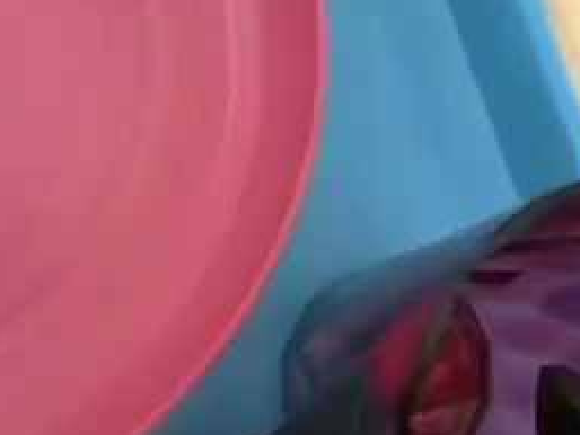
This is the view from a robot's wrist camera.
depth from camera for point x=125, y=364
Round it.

0.17 m.

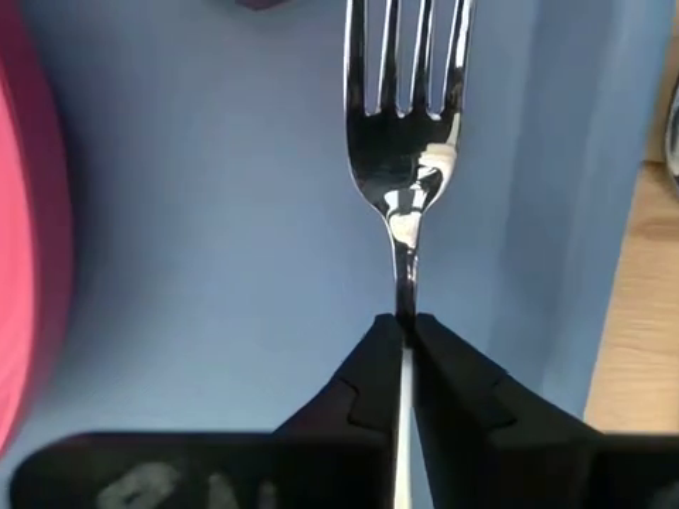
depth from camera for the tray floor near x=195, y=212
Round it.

0.15 m.

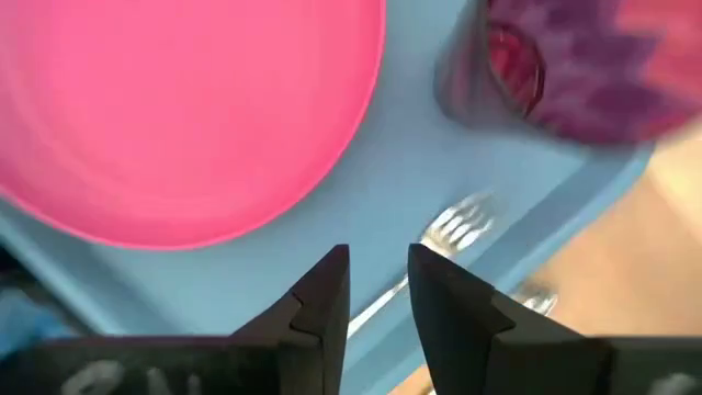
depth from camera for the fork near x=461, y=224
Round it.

0.23 m.

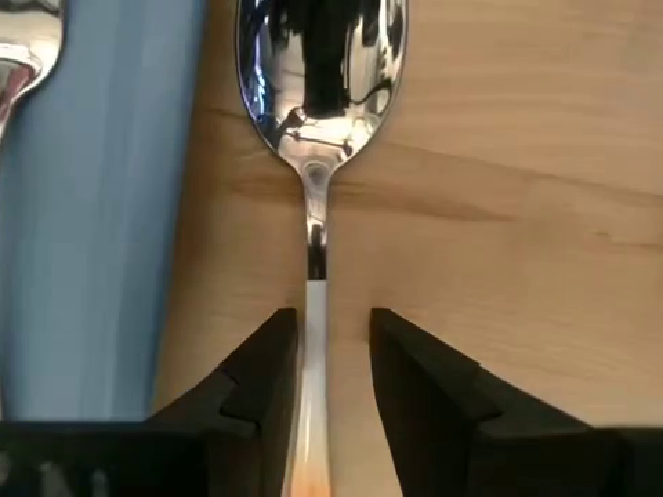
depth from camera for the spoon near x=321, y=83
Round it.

0.10 m.

